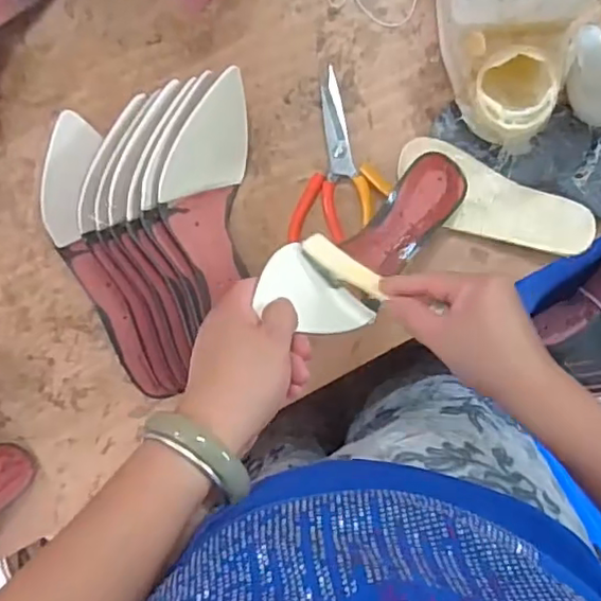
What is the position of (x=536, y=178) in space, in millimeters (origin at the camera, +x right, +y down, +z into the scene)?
(217, -112, 565)

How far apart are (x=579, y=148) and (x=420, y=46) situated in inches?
6.77

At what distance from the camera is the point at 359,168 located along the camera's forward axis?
22.88 inches

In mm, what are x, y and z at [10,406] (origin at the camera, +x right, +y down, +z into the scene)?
(-267, 99, 650)

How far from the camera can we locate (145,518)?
0.339 metres

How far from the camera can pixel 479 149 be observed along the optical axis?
1.863 feet

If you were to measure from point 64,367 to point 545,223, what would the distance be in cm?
46.5

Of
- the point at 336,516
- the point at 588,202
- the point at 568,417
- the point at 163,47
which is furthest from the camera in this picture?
the point at 163,47

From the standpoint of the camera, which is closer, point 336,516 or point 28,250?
point 336,516

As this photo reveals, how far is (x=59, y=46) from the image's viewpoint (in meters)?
0.614

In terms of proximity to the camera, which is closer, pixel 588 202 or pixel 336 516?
pixel 336 516

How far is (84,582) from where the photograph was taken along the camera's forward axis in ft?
1.051

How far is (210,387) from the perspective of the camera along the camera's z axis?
379 millimetres

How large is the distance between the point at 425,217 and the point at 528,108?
0.127 meters

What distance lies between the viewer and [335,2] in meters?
0.579

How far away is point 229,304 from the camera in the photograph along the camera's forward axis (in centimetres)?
41.8

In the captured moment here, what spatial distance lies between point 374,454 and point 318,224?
0.219m

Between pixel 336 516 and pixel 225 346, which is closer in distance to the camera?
pixel 336 516

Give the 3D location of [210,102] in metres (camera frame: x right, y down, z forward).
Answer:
(-0.069, -0.159, 0.530)

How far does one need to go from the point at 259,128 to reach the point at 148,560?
38.8cm

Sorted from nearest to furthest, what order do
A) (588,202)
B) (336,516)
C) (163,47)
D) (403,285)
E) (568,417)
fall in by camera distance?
1. (336,516)
2. (568,417)
3. (403,285)
4. (588,202)
5. (163,47)

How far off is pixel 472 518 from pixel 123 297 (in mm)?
369

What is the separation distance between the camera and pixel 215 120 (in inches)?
21.44
